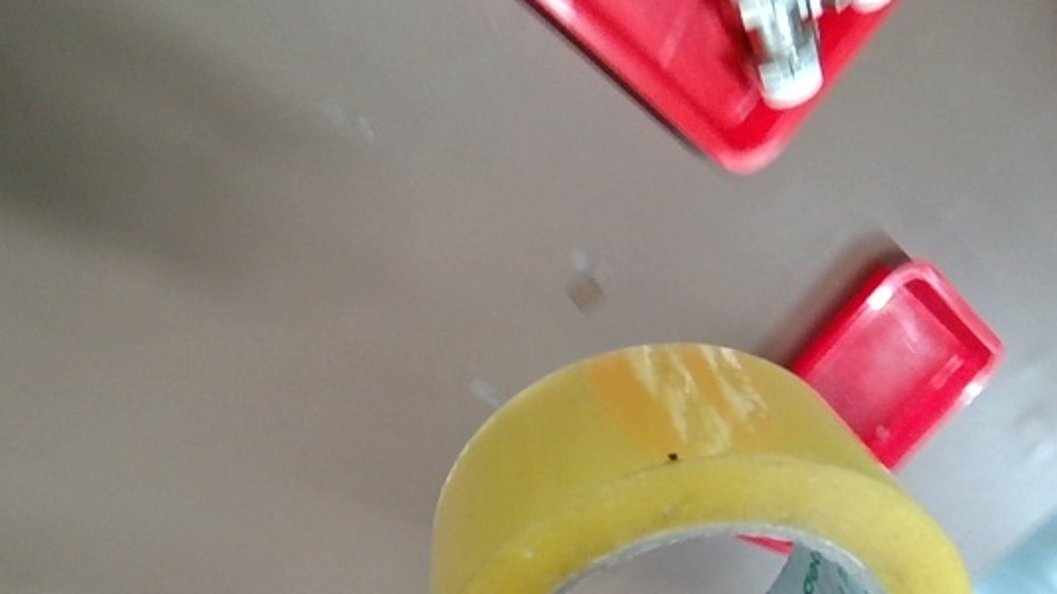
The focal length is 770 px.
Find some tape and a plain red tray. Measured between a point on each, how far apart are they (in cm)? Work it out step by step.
Tape: at (641, 448), depth ≈ 13.6 cm
Plain red tray: at (645, 8), depth ≈ 47.3 cm
Offset across the image ≈ 25.7 cm
Depth offset = 47.3 − 13.6 = 33.7 cm
Straight-line distance = √(offset across the image² + depth offset²) = √(25.7² + 33.7²) = 42.4 cm
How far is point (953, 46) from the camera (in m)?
0.587
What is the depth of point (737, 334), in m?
0.687
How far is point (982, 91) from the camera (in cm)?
62.6
